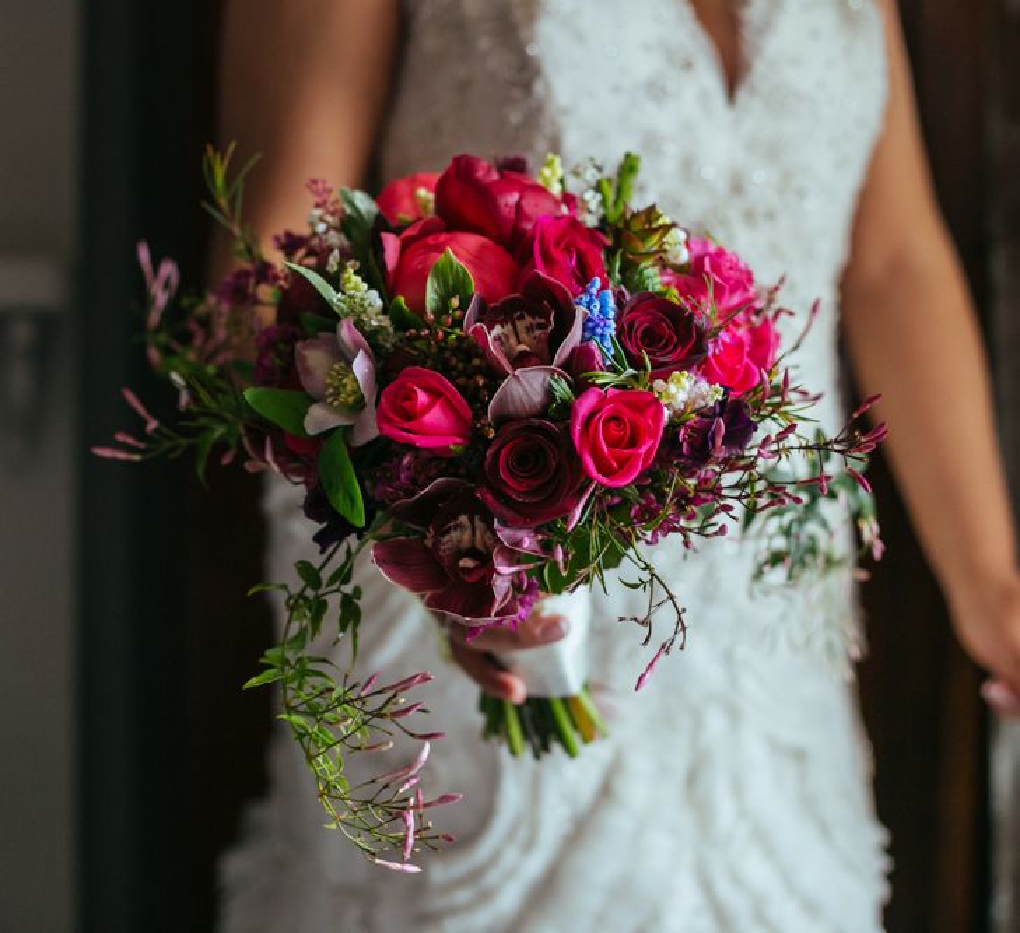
Input: Work out whether the purple filler flower at (339, 382) or the white ribbon wrap is the more distant one.
Output: white ribbon wrap
Input: Work out whether the purple orchid at (449, 556) or the spot at pixel (945, 425) is the more distant one.
Output: spot at pixel (945, 425)
Input: Work out whether the spot at pixel (503, 542) or the spot at pixel (607, 0) is the more distant one.
Output: spot at pixel (607, 0)
Input: Work out whether the bridal bouquet or the spot at pixel (721, 646) is the more distant one.
Output: spot at pixel (721, 646)
Input: What is the Euclidean distance between the spot at pixel (721, 646) and the purple orchid at (449, 556) in millimetres? Leave out the unit.
Output: 480
Input: Find the distance between the bridal bouquet at (489, 431) and the spot at pixel (607, 0). Measure in millimetres. Leave out the unit.
Output: 511
Input: need distance the purple filler flower at (339, 382) to the white ribbon wrap at (560, 653)
Measure in millimetres. Leave out the unit.
Output: 270
